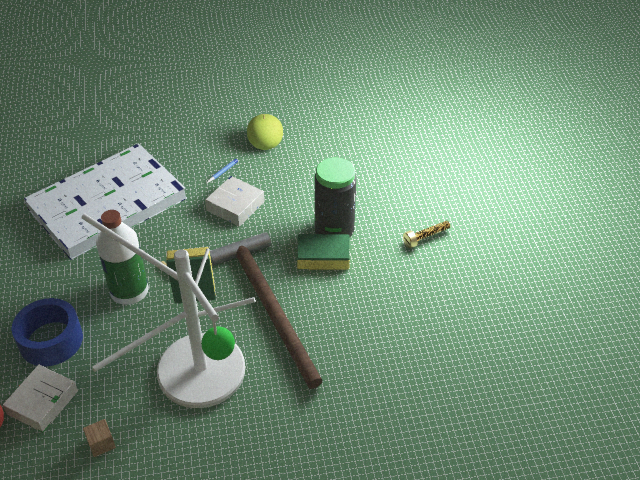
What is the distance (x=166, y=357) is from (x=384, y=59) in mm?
927

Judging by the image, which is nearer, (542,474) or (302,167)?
(542,474)

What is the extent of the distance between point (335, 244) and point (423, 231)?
164mm

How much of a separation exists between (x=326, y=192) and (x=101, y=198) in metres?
0.440

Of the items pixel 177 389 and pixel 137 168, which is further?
pixel 137 168

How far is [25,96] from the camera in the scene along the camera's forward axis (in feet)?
6.067

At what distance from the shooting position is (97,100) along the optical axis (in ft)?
6.034

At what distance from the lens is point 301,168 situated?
1.686 meters

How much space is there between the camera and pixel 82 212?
156.2 cm

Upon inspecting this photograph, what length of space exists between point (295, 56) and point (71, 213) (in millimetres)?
672

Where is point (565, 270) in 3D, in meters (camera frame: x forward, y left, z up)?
(1.500, -0.433, -0.054)

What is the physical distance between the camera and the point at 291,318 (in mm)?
1427

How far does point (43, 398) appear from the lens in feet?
4.220

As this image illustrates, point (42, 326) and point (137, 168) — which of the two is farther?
point (137, 168)

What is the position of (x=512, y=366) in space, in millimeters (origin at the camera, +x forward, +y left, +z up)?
(1359, -307, -202)

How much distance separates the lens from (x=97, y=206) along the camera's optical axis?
5.159ft

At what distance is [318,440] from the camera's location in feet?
4.159
